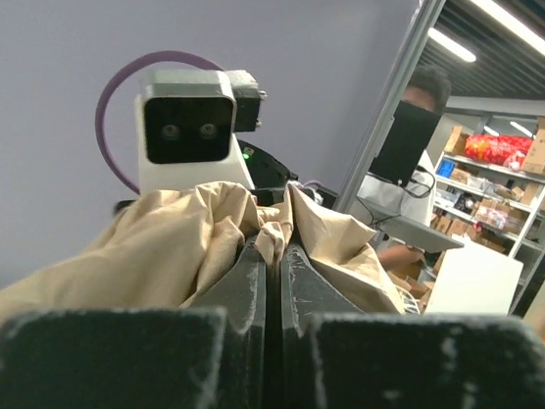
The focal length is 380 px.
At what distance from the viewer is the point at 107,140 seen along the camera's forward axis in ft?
2.325

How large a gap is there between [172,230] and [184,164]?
0.085 m

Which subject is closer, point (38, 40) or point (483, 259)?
point (38, 40)

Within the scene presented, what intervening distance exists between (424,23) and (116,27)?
0.633m

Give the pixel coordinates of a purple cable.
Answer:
[108, 90]

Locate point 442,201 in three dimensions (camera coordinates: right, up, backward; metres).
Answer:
(1.992, 0.035, -4.425)

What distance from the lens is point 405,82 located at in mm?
849

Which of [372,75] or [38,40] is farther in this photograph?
[372,75]

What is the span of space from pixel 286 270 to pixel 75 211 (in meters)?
0.717

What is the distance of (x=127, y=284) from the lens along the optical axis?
0.415 ft

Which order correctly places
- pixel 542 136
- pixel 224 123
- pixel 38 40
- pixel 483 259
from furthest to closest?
1. pixel 542 136
2. pixel 483 259
3. pixel 38 40
4. pixel 224 123

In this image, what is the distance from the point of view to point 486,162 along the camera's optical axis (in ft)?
13.725

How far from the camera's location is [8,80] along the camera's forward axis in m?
0.629

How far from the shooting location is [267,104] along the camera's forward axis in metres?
0.771

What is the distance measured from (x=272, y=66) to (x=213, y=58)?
0.119m

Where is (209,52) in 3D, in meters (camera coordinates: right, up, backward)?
(-0.118, 0.284, -0.710)

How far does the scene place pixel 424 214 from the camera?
1.121 m

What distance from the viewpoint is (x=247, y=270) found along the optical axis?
0.106 metres
